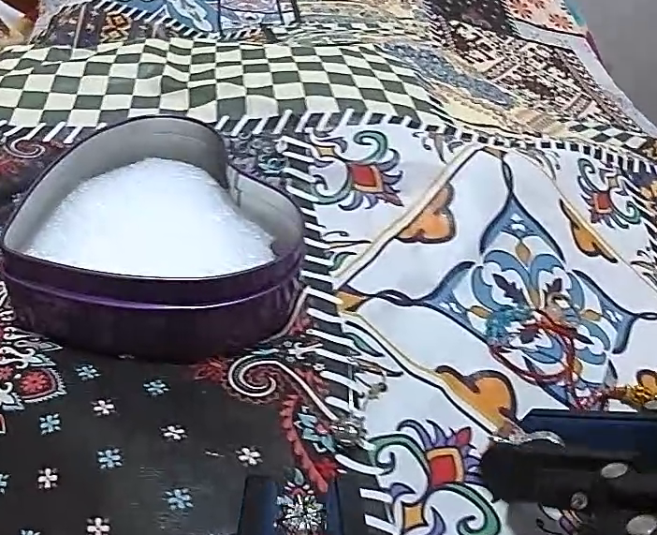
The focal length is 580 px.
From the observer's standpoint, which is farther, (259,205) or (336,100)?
(336,100)

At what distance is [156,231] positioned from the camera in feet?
0.620

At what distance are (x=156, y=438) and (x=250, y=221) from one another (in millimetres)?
84

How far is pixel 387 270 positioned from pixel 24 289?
13.5cm

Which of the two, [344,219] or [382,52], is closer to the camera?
[344,219]

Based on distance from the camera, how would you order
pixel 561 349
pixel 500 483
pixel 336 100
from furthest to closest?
1. pixel 336 100
2. pixel 561 349
3. pixel 500 483

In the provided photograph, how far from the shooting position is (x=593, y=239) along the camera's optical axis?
0.276 meters

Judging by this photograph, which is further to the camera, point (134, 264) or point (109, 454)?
point (134, 264)

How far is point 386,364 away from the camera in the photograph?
19.3cm

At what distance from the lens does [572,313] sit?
0.245 meters

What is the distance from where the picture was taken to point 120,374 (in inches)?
6.63

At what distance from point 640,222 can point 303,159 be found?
19.1 centimetres

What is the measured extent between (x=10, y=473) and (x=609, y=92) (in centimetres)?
77.4

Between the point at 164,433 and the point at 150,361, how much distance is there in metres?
0.032

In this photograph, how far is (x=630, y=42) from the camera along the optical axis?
162.0cm

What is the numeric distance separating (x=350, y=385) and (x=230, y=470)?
5.2 cm

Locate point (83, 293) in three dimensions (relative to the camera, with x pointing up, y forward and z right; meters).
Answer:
(-0.006, 0.160, -0.073)

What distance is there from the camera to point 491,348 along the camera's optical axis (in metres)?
0.212

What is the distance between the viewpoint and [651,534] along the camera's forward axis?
0.096m

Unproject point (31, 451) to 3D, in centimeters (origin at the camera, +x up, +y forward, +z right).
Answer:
(-5.0, 14.0, -8.4)

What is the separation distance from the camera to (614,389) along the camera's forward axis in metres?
0.211

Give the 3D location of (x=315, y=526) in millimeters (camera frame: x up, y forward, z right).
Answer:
(-68, 140, -3)

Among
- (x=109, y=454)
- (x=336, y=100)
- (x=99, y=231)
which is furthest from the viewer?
(x=336, y=100)
